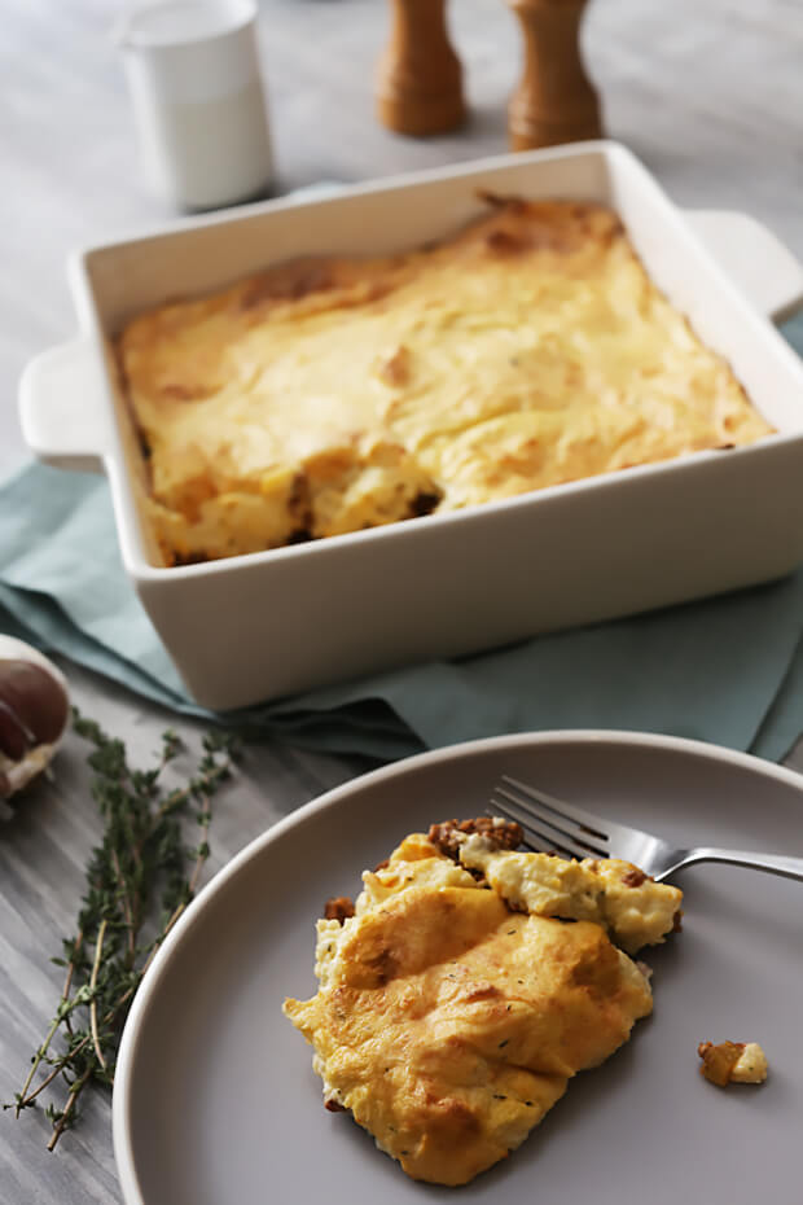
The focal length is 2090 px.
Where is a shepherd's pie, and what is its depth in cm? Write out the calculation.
Position in the image: (418, 384)
Endpoints: (139, 430), (693, 332)
Span in the image = sqrt((693 - 139)**2 + (430 - 332)**2) = 563 px
Physical span ~ 20.2 cm
Depth = focal length * physical span / span in the image = 2090 * 20.2 / 563 = 75.0 cm
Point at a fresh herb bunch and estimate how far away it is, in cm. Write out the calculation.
Position in the image: (122, 908)
Endpoints: (48, 1146), (176, 737)
Span in the image = sqrt((176 - 48)**2 + (1146 - 737)**2) = 429 px
Physical span ~ 13.0 cm
Depth = focal length * physical span / span in the image = 2090 * 13.0 / 429 = 63.3 cm
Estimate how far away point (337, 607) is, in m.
0.667
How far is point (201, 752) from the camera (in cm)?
69.2
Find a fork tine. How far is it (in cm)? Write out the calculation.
Position in the image: (551, 819)
Endpoints: (495, 789), (608, 851)
Span in the image = sqrt((608 - 495)**2 + (851 - 789)**2) = 129 px
Physical span ~ 3.7 cm
Depth = focal length * physical span / span in the image = 2090 * 3.7 / 129 = 59.9 cm
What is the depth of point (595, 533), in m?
0.670
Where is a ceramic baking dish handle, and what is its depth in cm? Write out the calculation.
Position in the image: (66, 407)
Endpoints: (61, 344), (71, 468)
Span in the image = sqrt((71 - 61)**2 + (468 - 344)**2) = 124 px
Physical span ~ 4.3 cm
Depth = focal length * physical span / span in the image = 2090 * 4.3 / 124 = 72.5 cm
